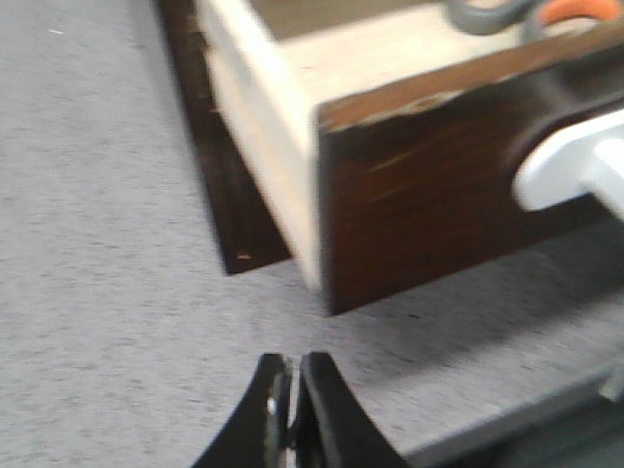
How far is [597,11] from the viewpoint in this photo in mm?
261

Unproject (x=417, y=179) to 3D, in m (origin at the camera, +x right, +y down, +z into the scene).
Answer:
(0.026, -0.013, 0.146)

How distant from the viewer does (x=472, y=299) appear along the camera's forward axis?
320 mm

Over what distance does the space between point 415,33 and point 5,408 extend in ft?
0.869

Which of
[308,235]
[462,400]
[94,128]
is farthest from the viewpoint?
[94,128]

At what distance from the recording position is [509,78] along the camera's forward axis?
13.2 cm

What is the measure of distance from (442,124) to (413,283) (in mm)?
66

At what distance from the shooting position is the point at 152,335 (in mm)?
310

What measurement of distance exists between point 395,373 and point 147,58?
13.01 inches

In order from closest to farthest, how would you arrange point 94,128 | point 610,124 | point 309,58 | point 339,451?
point 339,451, point 610,124, point 309,58, point 94,128

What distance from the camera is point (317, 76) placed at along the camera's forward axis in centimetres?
25.6

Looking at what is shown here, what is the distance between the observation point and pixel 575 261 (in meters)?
0.333

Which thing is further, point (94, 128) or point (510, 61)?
point (94, 128)

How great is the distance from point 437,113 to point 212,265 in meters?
0.230

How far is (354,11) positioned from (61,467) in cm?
25.0

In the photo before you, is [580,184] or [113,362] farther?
[113,362]

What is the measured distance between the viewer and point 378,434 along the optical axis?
0.085 meters

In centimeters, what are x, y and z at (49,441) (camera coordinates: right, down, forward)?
(-12.3, 9.7, 27.3)

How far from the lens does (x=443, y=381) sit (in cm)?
29.1

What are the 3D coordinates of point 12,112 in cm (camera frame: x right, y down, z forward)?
(-22.3, -9.1, 43.3)

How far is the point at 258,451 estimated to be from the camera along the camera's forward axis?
7.8 cm

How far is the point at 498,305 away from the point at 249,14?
209 millimetres

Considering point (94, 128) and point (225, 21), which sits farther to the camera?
point (94, 128)
